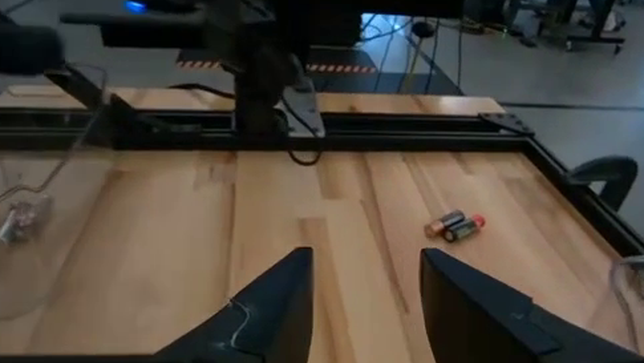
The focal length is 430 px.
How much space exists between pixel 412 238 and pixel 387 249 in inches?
1.28

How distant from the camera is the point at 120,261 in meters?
0.371

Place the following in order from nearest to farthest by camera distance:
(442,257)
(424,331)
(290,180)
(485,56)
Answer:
(442,257), (424,331), (290,180), (485,56)

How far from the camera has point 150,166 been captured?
0.493 metres

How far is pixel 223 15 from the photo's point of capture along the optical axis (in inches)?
17.63

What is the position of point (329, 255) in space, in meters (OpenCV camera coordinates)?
(0.007, 0.069, 0.398)

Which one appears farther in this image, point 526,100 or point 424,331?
point 526,100

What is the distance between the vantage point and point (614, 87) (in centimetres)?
347.6

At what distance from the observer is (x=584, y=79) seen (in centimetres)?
358.1

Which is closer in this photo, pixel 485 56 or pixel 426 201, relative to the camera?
pixel 426 201

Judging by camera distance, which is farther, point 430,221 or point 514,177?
point 514,177

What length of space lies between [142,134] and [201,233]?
17.8 centimetres

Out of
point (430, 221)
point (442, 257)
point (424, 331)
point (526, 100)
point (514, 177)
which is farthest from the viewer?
point (526, 100)

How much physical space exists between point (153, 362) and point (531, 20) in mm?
5637

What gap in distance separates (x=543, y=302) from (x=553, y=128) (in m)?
2.747

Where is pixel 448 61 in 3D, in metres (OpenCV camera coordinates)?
(1.056, -0.998, 3.632)

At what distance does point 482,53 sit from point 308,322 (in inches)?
168.90

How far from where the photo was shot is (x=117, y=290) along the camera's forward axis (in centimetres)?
34.5

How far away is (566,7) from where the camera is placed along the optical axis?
4.456 metres

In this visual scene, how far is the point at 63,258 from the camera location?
36.8cm

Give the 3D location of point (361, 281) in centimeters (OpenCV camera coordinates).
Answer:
(3.5, 8.7, 37.4)

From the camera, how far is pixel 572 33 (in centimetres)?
439.8

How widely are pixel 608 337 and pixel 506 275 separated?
89 millimetres
